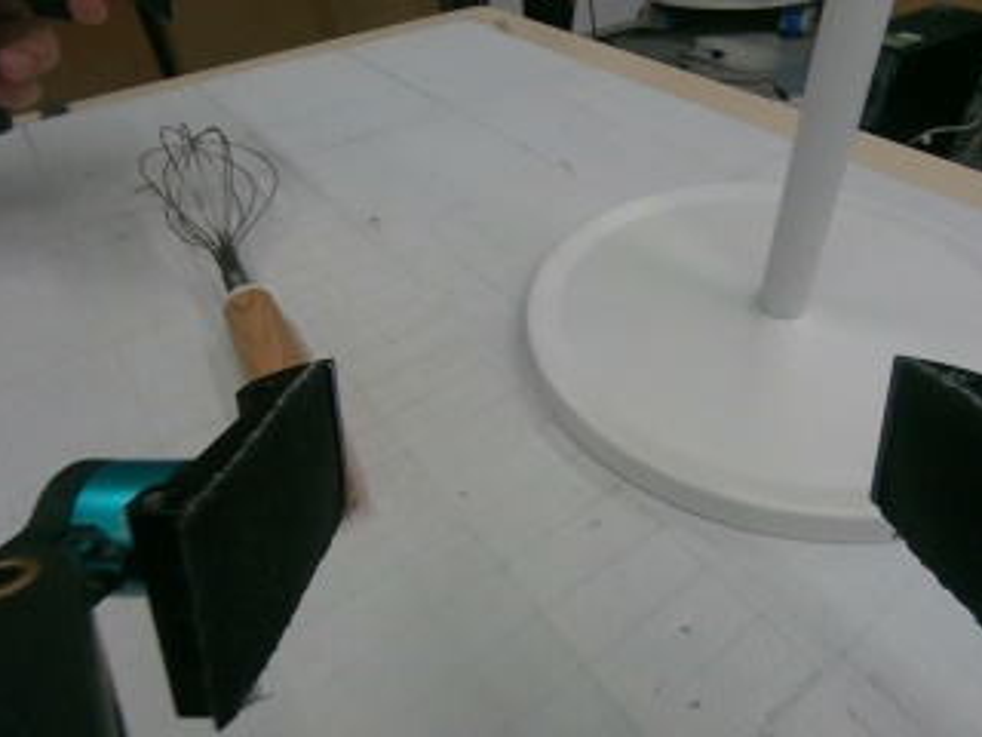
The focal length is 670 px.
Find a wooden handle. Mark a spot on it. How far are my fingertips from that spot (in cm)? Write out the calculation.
Where the fingertips would meet: at (591, 406), depth ≈ 11.2 cm
Wooden handle: at (262, 333), depth ≈ 25.5 cm
Forward = object depth − fingertip depth = 25.5 − 11.2 = 14.3 cm
Right of the fingertips ≈ -11.5 cm
Down from the fingertips ≈ -2.0 cm
Distance = √(forward² + right² + down²) = √(14.3² + (-11.5)² + (-2.0)²) = 18.5 cm
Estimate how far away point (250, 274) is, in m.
0.323
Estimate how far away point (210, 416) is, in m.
0.252
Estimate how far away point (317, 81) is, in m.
0.531
